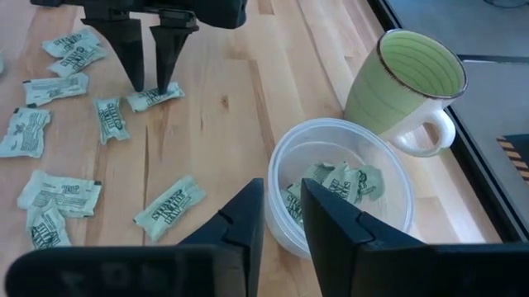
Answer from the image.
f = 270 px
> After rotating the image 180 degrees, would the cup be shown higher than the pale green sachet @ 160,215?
no
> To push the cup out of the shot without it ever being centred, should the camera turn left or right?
left
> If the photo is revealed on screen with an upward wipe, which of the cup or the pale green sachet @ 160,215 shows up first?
the pale green sachet
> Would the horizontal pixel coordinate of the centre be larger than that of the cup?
no
